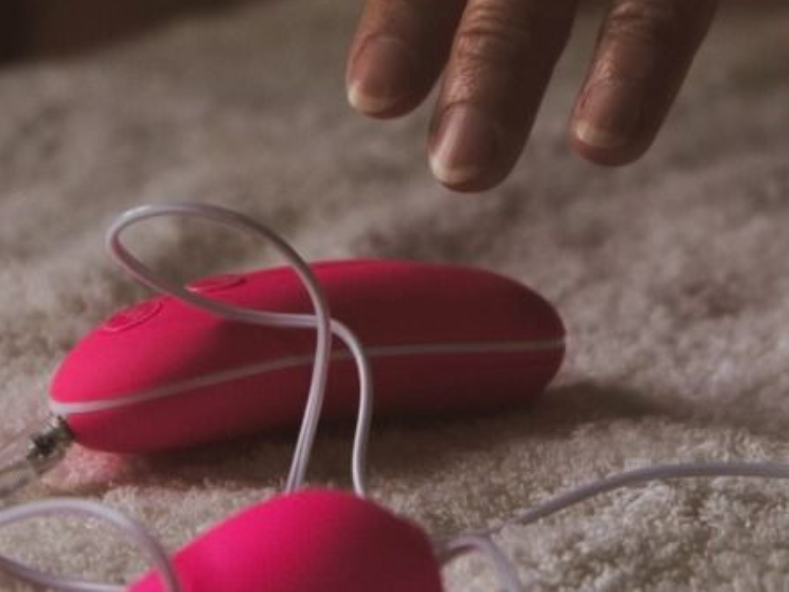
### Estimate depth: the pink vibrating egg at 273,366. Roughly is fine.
446 mm

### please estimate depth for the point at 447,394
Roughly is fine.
463 mm

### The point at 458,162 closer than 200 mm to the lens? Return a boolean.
false

